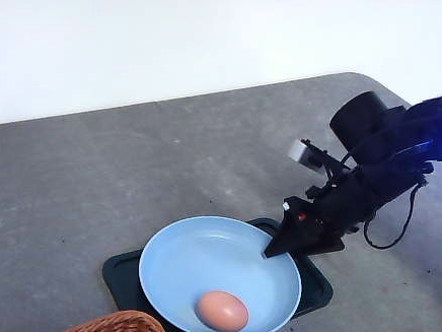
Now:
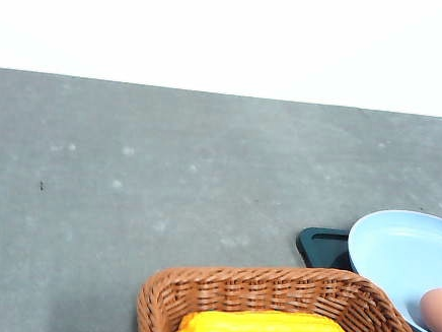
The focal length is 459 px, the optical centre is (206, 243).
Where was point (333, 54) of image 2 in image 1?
[114, 63]
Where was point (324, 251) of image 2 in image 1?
[125, 277]
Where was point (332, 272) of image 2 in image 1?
[115, 316]
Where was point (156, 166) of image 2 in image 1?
out of view
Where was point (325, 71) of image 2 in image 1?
[113, 78]
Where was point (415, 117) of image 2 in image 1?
[208, 97]
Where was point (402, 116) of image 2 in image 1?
[197, 99]
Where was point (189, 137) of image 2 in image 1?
out of view
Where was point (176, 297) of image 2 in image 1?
out of view
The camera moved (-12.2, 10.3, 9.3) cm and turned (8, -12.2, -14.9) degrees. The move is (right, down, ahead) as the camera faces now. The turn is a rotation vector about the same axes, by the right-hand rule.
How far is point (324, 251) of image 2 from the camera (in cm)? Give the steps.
Match in image 1: (125, 277)
Lens distortion: small
Corrected for the turn = (125, 277) rotated by (-8, 12.2, 14.9) degrees = (208, 331)
Shift in x = 208 − 324 = -116 px
Pixels from centre = 208 − 206 = 2 px
Depth = (focal length × move right − pixels from centre × move ahead) ÷ shift = (459 × (-12.2) − 2 × 9.3) ÷ (-116) = (-5599.8 − 18.6) ÷ (-116) = -5618.4 ÷ (-116) = 48.4 cm
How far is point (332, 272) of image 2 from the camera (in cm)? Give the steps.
Match in image 1: (115, 316)
Lens distortion: small
Corrected for the turn = (115, 316) rotated by (-8, 12.2, 14.9) degrees = (188, 367)
Shift in x = 188 − 332 = -144 px
Pixels from centre = 188 − 206 = -18 px
Depth = (focal length × move right − pixels from centre × move ahead) ÷ shift = (459 × (-12.2) − (-18) × 9.3) ÷ (-144) = (-5599.8 − (-167.4)) ÷ (-144) = -5432.4 ÷ (-144) = 37.7 cm
